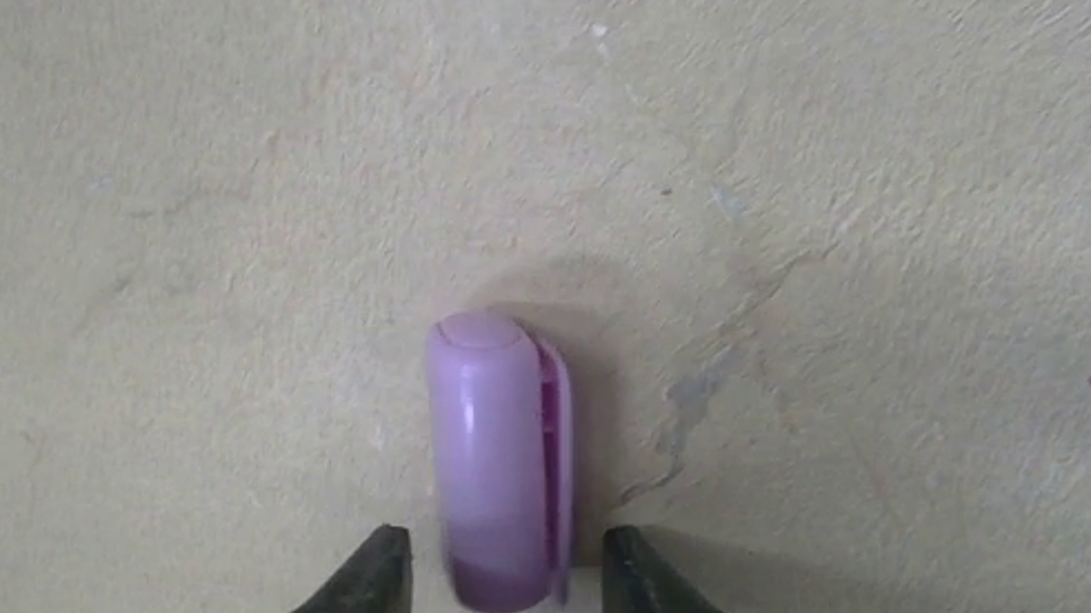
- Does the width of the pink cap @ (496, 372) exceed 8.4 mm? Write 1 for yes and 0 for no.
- 1
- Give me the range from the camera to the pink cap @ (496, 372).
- 0.129 m
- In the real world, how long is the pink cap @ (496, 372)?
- 0.045 m
